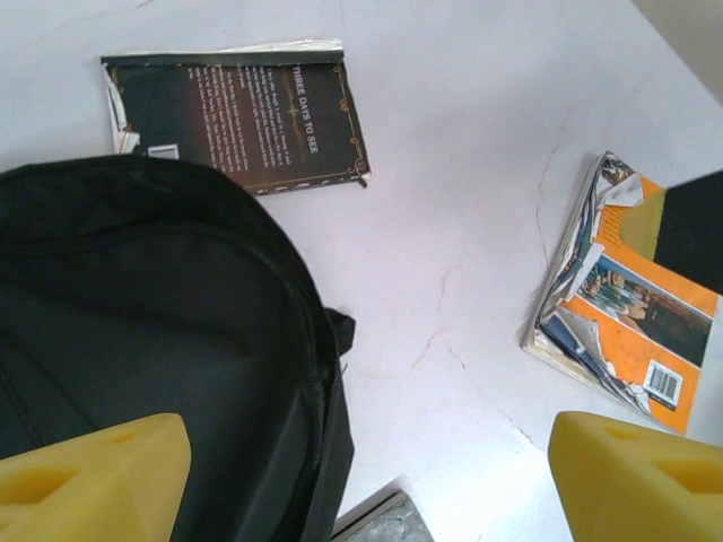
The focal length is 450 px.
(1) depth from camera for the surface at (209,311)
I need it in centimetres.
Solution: 33.1 centimetres
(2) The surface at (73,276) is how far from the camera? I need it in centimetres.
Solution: 32.2 centimetres
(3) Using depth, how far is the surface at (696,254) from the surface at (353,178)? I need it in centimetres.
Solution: 26.4 centimetres
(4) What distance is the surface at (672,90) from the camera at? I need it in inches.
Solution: 19.5 inches
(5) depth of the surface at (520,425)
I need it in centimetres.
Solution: 36.4 centimetres
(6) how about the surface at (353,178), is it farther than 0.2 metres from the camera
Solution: yes
